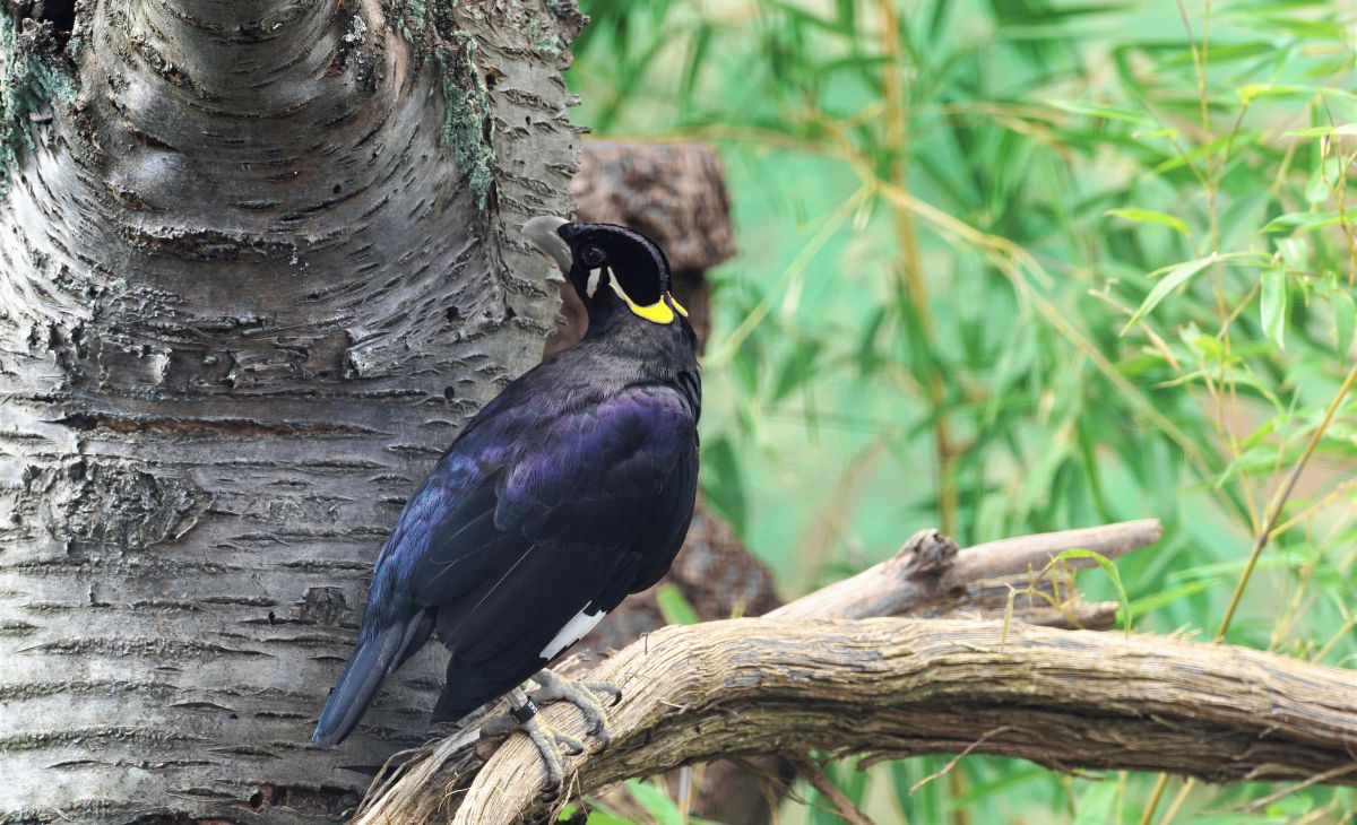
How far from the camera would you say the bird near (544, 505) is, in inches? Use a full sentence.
The distance from the camera to the bird near (544, 505) is 31.0 inches.

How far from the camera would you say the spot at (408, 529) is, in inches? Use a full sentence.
The distance from the camera to the spot at (408, 529) is 30.2 inches.

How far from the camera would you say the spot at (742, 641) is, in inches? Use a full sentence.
The distance from the camera to the spot at (742, 641) is 31.4 inches.

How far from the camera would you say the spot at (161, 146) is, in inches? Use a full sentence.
The distance from the camera to the spot at (161, 146) is 27.5 inches.

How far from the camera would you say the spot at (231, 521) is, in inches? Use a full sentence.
The distance from the camera to the spot at (231, 521) is 29.9 inches.

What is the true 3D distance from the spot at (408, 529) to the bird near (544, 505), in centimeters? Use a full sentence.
Between the spot at (408, 529) and the bird near (544, 505), the distance is 5.8 centimeters.

